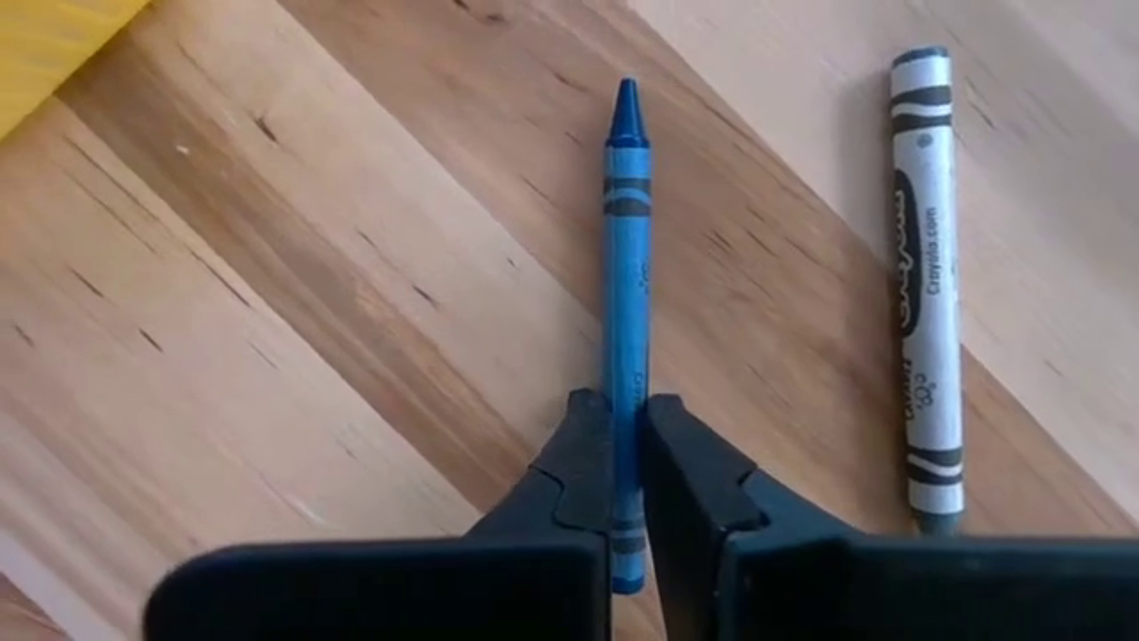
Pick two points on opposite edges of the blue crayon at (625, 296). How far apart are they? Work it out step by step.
Actual size: about 8.5 cm
Edges: (621, 593), (629, 79)
Apparent size = sqrt((629 - 621)^2 + (593 - 79)^2) = 514 px
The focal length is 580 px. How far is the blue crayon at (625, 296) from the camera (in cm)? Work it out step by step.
Distance = focal length * actual size / apparent size = 580 * 8.5 / 514 = 9.6 cm
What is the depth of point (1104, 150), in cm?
8.8
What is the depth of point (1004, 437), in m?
0.10
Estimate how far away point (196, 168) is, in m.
0.10
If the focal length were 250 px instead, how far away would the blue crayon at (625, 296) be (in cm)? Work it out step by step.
Distance = focal length * actual size / apparent size = 250 * 8.5 / 514 = 4.1 cm
